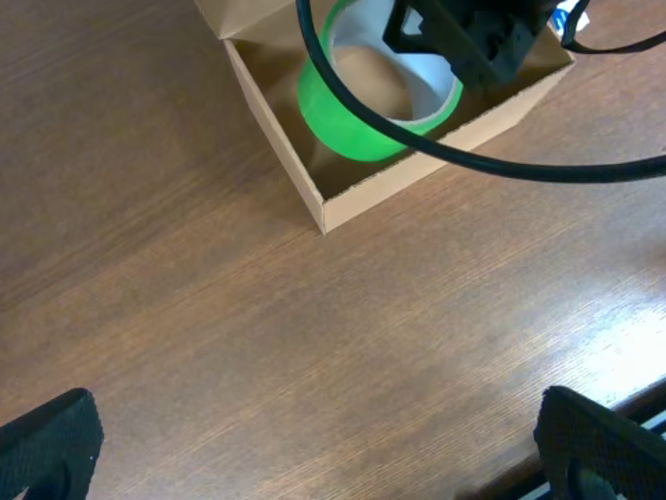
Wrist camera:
Question: Not the pixel distance, the real one: how far is the spot at pixel (140, 384) from the spot at pixel (587, 61)?
A. 22.0 centimeters
B. 10.2 centimeters
C. 102.1 centimeters
D. 47.4 centimeters
Answer: D.

Question: Not the pixel distance, the real one: how far is the spot at pixel (380, 324) from the spot at pixel (96, 379)?
A. 24.0 centimeters
B. 101.1 centimeters
C. 62.6 centimeters
D. 38.8 centimeters
Answer: A.

Question: Not the pixel distance, the real one: how far is the spot at pixel (618, 339) from the spot at pixel (125, 139)?
A. 22.2 centimeters
B. 45.1 centimeters
Answer: B.

Question: At what distance from the camera does the spot at pixel (15, 359) appear?
A. 18.7 centimeters
B. 36.9 centimeters
Answer: B.

Question: Quick one: depth of the spot at pixel (125, 139)?
A. 66.8 centimeters
B. 39.2 centimeters
C. 23.0 centimeters
D. 13.5 centimeters
Answer: B.

Question: I want to know how far the spot at pixel (380, 324) is from the camera.
A. 37.3 centimeters
B. 23.3 centimeters
Answer: A.

Question: distance from camera to the spot at pixel (96, 379)?
A. 17.3 centimeters
B. 25.2 centimeters
C. 36.7 centimeters
Answer: C.

